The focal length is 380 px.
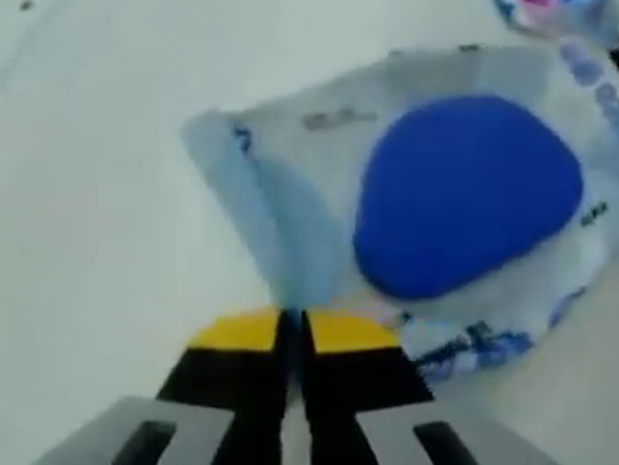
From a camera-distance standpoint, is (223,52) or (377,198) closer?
(377,198)

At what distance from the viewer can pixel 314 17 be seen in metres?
0.171

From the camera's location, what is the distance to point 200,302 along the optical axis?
0.145m

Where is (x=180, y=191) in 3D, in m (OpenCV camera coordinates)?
(-0.053, -0.016, 0.151)

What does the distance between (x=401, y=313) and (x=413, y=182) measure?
49 millimetres

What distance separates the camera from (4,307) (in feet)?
0.439

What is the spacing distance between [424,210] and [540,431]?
0.131 m

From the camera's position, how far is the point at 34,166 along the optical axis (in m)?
0.146

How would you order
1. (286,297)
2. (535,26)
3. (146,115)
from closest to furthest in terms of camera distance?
(286,297), (146,115), (535,26)

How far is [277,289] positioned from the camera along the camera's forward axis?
13.5 centimetres

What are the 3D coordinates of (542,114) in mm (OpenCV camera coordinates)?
(112, -50, 151)

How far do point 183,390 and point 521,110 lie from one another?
0.546ft

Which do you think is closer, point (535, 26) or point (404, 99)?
point (404, 99)

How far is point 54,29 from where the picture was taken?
0.159 metres

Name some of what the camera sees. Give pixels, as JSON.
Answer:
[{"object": "crinkly clear plastic bag", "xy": [453, 205]}]

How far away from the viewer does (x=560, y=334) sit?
0.497ft

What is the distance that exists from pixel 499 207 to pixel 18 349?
0.215 m

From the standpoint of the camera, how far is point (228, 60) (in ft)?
0.535
